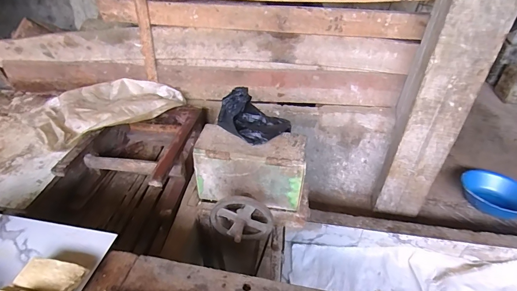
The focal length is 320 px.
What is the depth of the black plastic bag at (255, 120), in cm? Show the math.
Opposite edges: (234, 88), (289, 132)
Actual size ≈ 23.5 cm
Size in the image = √((289 - 234)² + (132 - 88)²) = 70 px
Depth = focal length · actual size / size in the image = 320 · 23.5 / 70 = 107.4 cm
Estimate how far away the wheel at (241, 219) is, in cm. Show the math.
Opposite edges: (209, 219), (272, 219)
Actual size ≈ 19.5 cm
Size in the image = 272 - 209 = 63 px
Depth = focal length · actual size / size in the image = 320 · 19.5 / 63 = 99.0 cm
